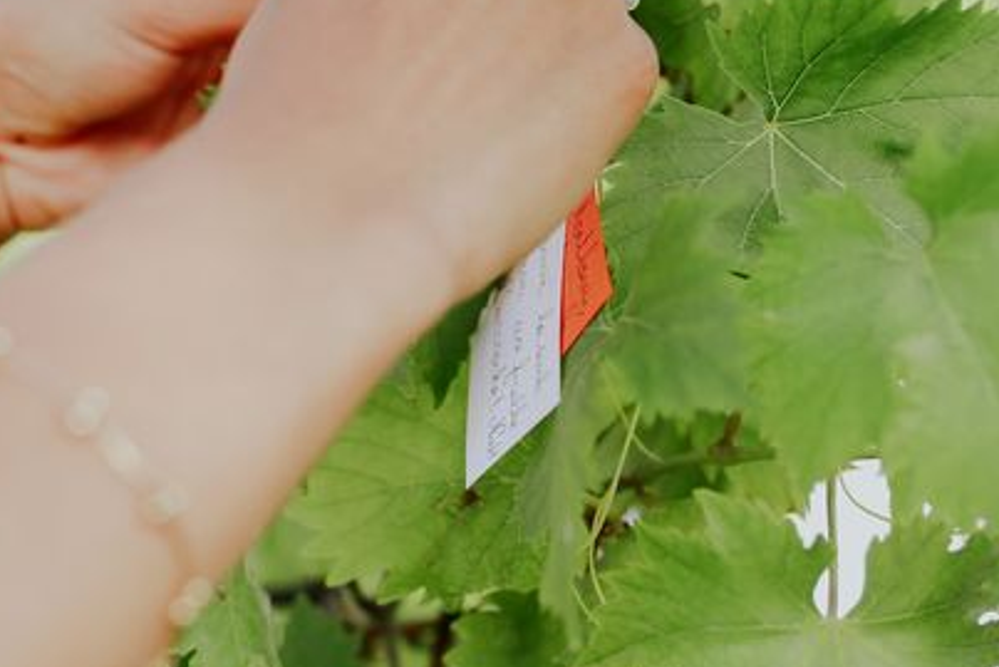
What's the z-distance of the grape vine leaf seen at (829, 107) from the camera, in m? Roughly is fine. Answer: About 0.57 meters.
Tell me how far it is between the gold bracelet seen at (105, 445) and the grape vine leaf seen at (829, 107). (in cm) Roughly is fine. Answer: Straight line: 22 centimeters.
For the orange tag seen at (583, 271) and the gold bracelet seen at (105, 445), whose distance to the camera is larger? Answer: The orange tag is further away.
